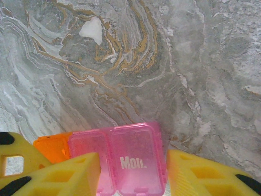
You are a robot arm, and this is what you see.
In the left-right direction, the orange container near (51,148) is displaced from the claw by 0.052m left.
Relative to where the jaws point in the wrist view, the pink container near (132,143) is 0.012m up.
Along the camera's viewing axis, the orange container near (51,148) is 0.101m out.
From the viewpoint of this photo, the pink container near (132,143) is 0.087m away.
